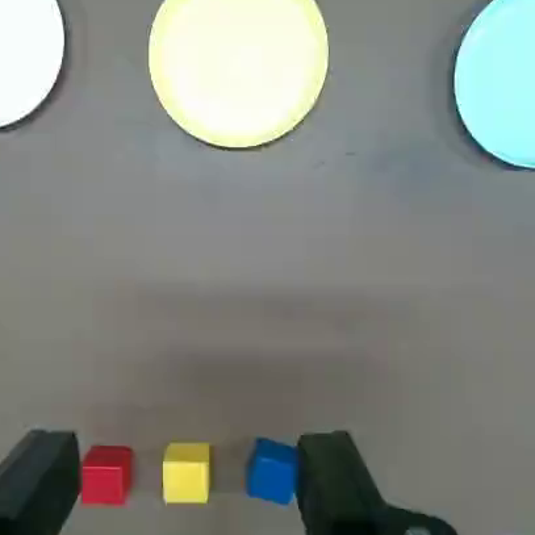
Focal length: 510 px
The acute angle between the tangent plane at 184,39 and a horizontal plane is 10 degrees.
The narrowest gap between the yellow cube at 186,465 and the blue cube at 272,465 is 0.041 metres.
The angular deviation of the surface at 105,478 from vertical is 88 degrees.
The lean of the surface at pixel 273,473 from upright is 88 degrees.
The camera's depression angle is 82 degrees.
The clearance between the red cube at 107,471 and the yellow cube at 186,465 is 0.040 metres.
